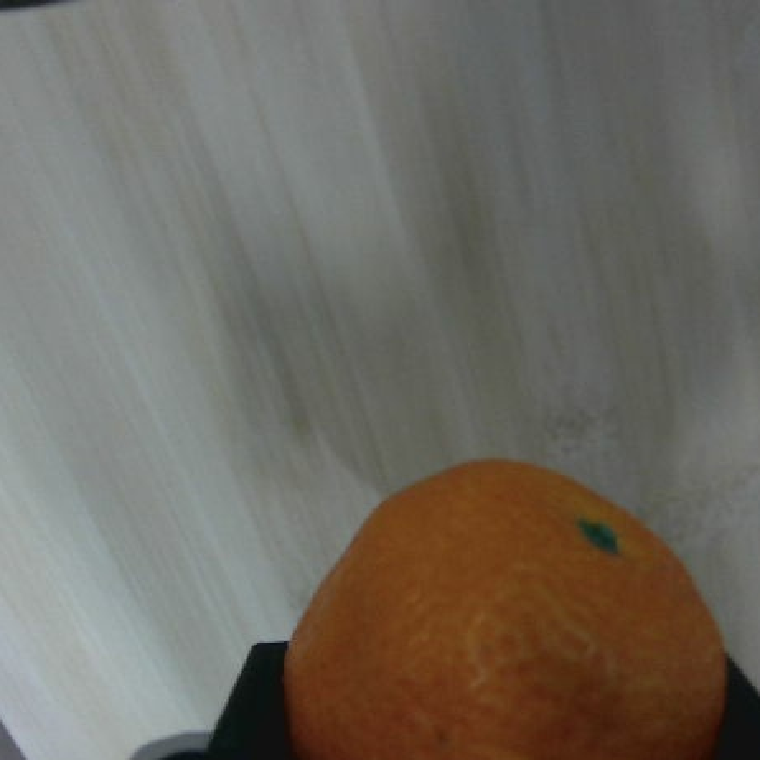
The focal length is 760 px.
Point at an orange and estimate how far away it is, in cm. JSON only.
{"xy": [501, 638], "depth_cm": 12.5}
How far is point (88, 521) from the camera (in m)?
0.189
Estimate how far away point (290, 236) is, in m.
0.165
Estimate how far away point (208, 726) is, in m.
0.216
